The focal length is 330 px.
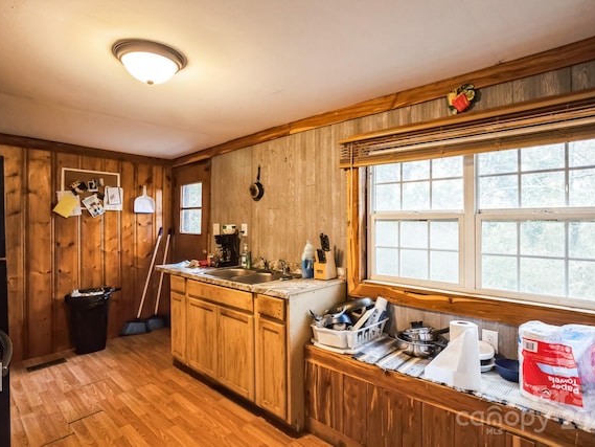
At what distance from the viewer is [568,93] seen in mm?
1603

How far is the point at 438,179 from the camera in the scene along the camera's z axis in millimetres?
2189

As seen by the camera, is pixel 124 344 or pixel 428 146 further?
pixel 124 344

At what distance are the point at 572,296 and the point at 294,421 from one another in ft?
5.88

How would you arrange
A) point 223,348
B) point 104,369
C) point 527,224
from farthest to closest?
point 104,369 → point 223,348 → point 527,224

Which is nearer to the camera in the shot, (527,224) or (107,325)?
(527,224)

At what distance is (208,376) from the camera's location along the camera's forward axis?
9.34 feet

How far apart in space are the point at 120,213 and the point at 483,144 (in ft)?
13.0

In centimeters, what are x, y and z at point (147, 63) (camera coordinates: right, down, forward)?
(-77, -82, 173)

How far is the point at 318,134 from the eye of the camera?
278 centimetres

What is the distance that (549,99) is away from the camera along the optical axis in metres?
1.65

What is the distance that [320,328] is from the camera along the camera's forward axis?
2188 mm

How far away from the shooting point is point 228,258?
3.51m

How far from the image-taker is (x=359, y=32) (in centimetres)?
159

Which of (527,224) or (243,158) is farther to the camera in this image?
(243,158)

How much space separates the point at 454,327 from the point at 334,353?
0.74 meters

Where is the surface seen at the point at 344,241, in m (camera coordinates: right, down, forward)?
(0.37, 0.14, 2.59)

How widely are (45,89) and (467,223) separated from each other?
9.42ft

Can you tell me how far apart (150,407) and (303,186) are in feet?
6.85

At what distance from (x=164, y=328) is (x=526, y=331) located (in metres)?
4.15

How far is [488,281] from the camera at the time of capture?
6.44 feet

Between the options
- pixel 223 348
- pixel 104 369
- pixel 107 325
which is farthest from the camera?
pixel 107 325

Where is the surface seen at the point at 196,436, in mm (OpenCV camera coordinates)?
(-661, 1388, 2195)
